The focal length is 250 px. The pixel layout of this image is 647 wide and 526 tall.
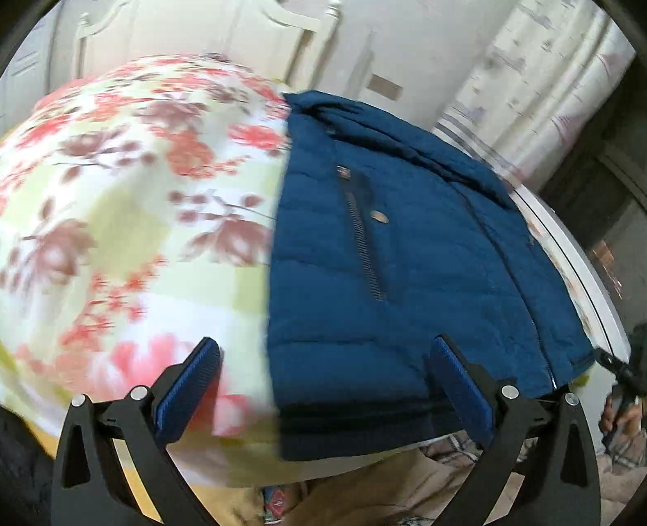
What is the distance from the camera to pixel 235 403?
9.5 centimetres

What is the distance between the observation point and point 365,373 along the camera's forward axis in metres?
0.106

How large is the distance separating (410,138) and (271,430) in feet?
1.297

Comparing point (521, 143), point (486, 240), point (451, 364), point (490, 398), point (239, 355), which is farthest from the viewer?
point (521, 143)

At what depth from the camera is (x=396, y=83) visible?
3.412ft

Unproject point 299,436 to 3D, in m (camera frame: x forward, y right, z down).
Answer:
(0.088, -0.011, 0.073)

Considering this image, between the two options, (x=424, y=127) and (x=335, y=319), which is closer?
(x=335, y=319)

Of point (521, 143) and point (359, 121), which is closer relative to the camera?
point (359, 121)

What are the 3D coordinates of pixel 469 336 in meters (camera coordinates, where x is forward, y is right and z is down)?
(0.154, 0.105, 0.052)

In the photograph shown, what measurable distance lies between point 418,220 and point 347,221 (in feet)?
0.284

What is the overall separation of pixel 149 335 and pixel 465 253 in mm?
261

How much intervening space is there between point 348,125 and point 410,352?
29.2 cm

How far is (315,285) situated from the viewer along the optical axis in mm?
132

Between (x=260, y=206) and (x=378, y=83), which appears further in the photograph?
(x=378, y=83)

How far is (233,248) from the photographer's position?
151 mm

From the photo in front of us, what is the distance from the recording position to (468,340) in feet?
0.498

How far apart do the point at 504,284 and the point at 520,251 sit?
147mm

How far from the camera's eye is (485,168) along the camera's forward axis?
40.3 centimetres

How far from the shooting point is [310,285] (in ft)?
0.432

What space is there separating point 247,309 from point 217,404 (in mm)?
52

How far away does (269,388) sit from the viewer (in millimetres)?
101

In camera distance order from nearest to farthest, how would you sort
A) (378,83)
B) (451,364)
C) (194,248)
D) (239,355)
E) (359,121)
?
(451,364) < (239,355) < (194,248) < (359,121) < (378,83)

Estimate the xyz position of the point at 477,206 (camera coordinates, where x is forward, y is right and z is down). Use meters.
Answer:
(0.327, 0.232, -0.088)
